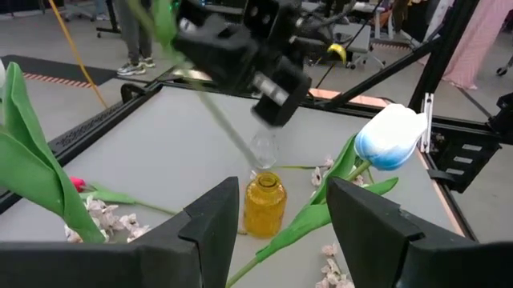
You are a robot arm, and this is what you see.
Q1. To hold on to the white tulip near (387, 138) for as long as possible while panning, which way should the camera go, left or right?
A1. right

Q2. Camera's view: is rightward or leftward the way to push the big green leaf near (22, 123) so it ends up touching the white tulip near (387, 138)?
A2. rightward

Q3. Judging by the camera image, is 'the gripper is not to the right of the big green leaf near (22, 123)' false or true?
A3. false

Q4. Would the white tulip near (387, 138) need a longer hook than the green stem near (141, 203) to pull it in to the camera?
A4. no

